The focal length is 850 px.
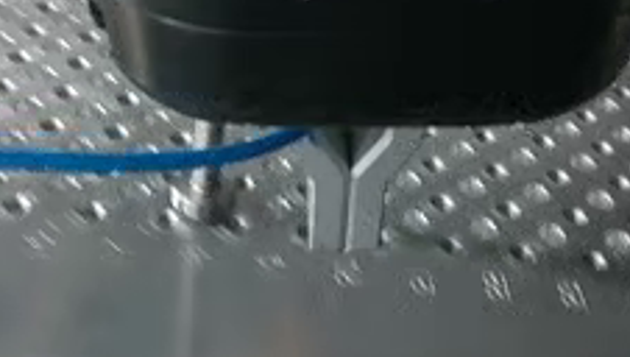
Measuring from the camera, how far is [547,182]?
27.1 centimetres

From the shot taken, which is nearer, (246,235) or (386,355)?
(386,355)

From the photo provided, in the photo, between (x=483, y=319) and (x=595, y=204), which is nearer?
(x=483, y=319)

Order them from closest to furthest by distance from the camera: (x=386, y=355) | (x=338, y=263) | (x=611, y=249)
(x=386, y=355) → (x=338, y=263) → (x=611, y=249)

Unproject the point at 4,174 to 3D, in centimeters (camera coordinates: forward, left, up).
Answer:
(23.5, 8.7, 0.1)

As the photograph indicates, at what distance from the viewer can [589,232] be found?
9.95 inches

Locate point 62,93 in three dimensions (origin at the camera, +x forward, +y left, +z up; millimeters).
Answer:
(276, 83, 28)

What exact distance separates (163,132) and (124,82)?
3.2cm

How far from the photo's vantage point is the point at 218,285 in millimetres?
212

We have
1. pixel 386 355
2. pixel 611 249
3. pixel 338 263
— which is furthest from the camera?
pixel 611 249

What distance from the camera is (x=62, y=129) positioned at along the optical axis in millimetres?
257

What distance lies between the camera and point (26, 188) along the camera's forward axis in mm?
232

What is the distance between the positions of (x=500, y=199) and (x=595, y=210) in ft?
0.10

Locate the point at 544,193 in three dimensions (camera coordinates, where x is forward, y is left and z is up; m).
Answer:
(0.266, -0.071, -0.005)

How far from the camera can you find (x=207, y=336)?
0.20 m

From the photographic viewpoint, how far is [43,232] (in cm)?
21.8

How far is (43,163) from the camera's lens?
0.24m

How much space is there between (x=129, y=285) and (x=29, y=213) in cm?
3.9

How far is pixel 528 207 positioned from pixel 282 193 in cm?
7.4

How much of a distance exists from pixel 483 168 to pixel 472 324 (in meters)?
0.07

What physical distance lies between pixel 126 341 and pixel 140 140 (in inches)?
3.25

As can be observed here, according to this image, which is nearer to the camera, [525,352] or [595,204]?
[525,352]

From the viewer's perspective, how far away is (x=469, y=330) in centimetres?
21.2
